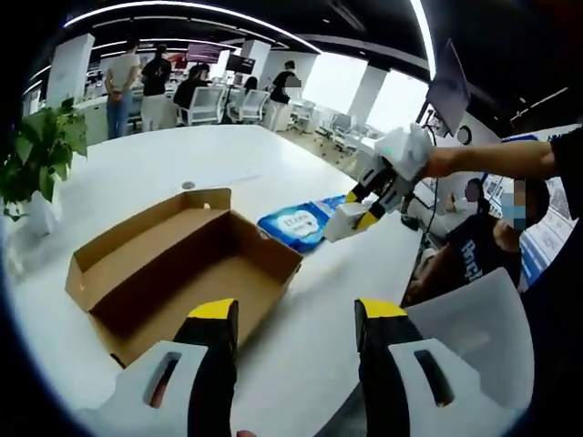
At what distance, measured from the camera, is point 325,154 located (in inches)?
143.95

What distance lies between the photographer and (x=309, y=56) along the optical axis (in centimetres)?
434.5

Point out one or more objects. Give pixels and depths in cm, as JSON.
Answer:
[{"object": "wipes pack", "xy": [296, 221], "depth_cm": 44.8}, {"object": "shoe box", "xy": [155, 273], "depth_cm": 20.6}]

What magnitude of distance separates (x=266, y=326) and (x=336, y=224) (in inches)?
7.89

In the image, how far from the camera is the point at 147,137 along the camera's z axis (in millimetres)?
628

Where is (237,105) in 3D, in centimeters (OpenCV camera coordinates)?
(-101.9, -186.3, 270.1)

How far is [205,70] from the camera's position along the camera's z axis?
1889mm

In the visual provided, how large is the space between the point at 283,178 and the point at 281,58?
256.52 inches

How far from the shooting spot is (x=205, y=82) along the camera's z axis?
1897 mm

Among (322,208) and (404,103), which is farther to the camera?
(404,103)

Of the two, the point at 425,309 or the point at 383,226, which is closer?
the point at 425,309

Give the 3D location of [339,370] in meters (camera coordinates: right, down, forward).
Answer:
(0.066, 0.248, 0.232)

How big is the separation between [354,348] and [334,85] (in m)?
5.75

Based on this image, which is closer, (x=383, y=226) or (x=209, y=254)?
(x=209, y=254)

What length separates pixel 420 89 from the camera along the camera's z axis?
10.713 feet

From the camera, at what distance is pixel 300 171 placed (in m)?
0.76

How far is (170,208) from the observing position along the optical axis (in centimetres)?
35.1

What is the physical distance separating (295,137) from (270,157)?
3.52 m
